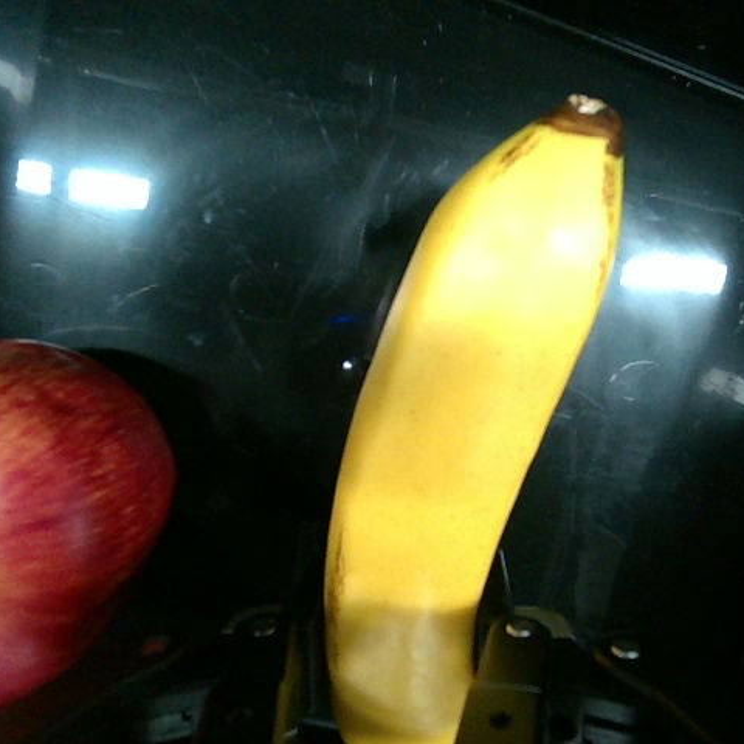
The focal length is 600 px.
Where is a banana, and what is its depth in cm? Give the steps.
Location: (465, 450)
Edges: (363, 386), (538, 445)
Apparent size = sqrt((538 - 363)**2 + (445 - 386)**2) = 185 px
Physical size ~ 3.5 cm
Distance from the camera = focal length * physical size / apparent size = 600 * 3.5 / 185 = 11.4 cm
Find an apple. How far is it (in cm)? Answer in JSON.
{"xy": [37, 521], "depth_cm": 10.7}
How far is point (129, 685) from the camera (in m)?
0.099
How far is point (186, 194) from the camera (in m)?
0.158
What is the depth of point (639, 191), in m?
0.173
